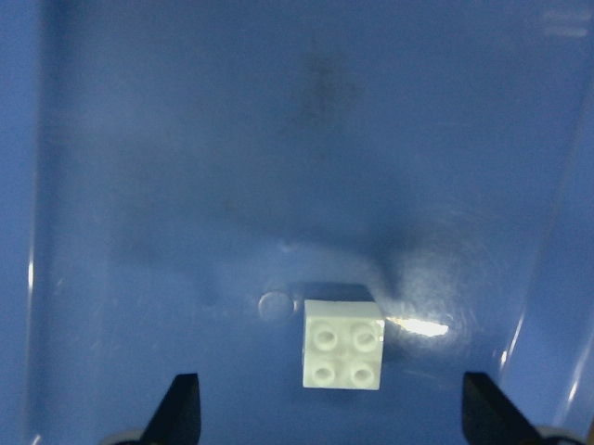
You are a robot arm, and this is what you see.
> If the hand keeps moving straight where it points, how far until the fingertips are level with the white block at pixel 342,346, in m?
approximately 0.014 m
